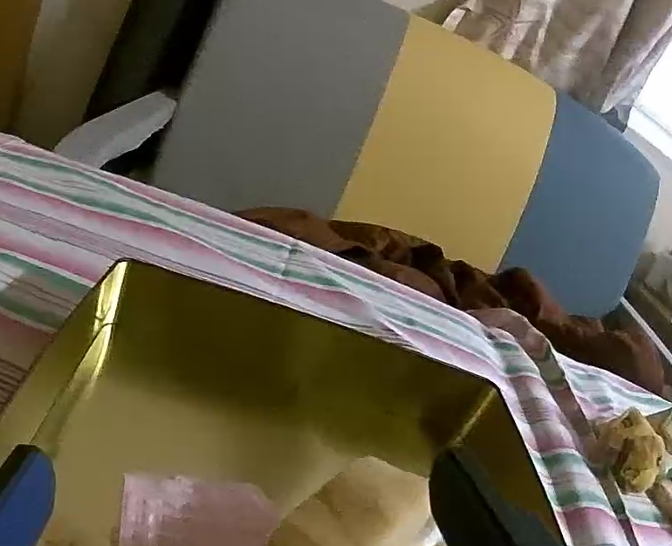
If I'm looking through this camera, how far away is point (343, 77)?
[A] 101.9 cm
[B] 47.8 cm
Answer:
A
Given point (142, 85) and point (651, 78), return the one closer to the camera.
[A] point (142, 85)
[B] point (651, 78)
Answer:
A
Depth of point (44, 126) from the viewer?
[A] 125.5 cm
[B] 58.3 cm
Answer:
A
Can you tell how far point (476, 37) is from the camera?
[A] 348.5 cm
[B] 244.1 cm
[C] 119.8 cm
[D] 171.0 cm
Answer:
C
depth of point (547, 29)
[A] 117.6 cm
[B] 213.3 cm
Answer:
A
